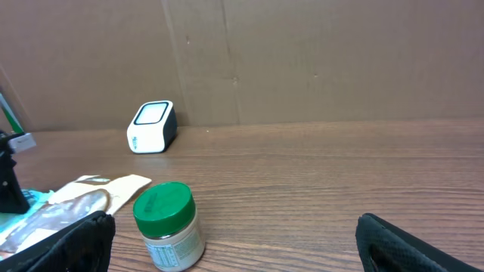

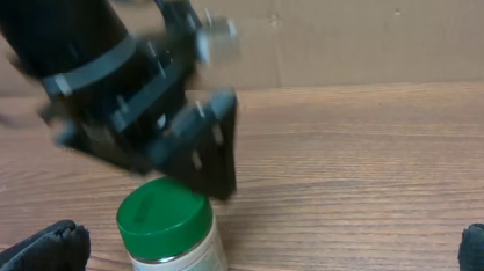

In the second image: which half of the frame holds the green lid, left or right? left
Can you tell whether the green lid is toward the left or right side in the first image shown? left
